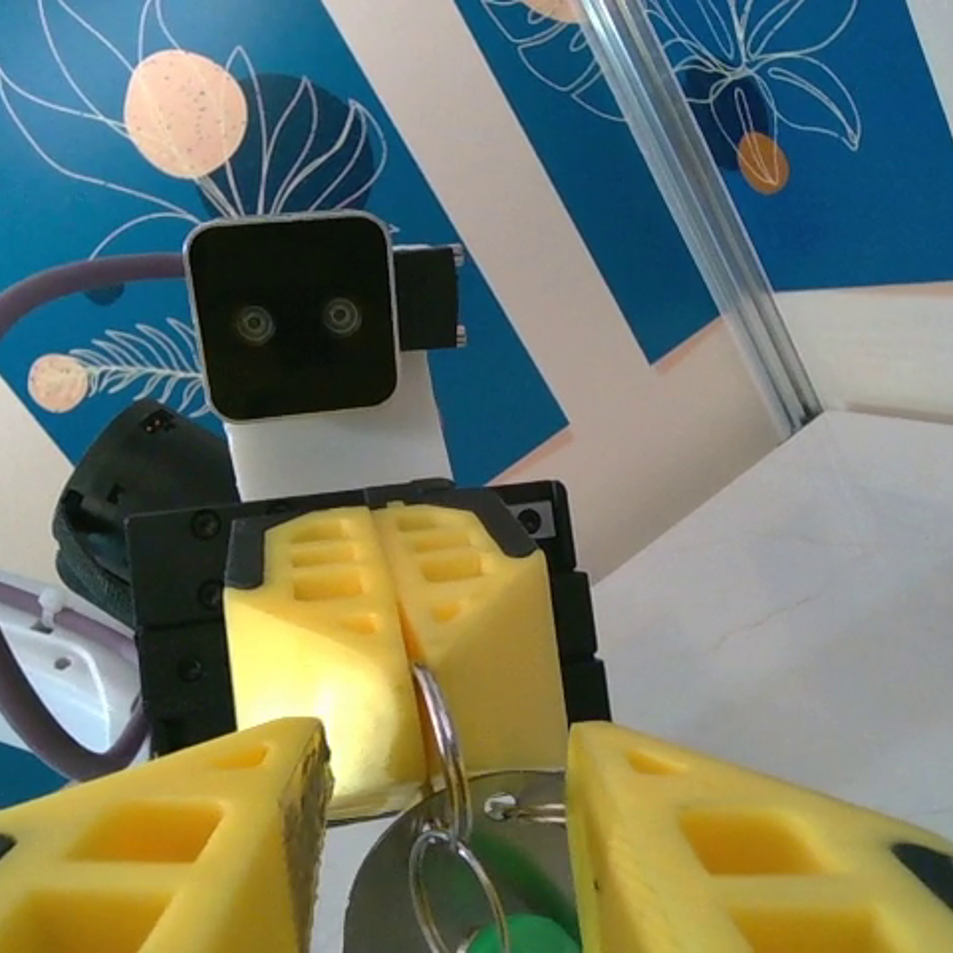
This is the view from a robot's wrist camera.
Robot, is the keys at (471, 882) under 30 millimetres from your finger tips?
yes

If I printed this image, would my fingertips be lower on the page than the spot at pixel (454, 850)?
no

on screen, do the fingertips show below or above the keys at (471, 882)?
above

